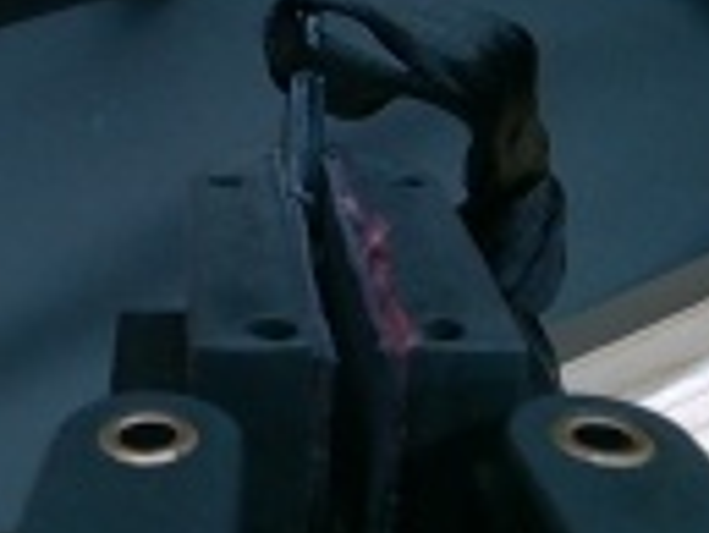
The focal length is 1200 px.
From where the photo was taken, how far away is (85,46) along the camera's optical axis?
0.978ft

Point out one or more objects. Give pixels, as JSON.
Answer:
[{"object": "thin dark strap", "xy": [425, 90]}]

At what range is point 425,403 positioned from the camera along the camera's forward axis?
0.080 m

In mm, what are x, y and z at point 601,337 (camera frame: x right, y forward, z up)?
(52, 271, -15)

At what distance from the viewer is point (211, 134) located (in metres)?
0.290

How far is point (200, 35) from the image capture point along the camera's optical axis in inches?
12.08

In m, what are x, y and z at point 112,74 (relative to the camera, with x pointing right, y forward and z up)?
(-0.061, 0.294, 0.049)

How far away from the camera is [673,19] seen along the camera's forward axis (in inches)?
13.32

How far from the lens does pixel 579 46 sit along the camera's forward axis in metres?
0.326

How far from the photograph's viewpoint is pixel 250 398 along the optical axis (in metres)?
0.078

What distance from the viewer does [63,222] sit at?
26.8 cm

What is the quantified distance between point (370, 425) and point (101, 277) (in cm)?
19.0
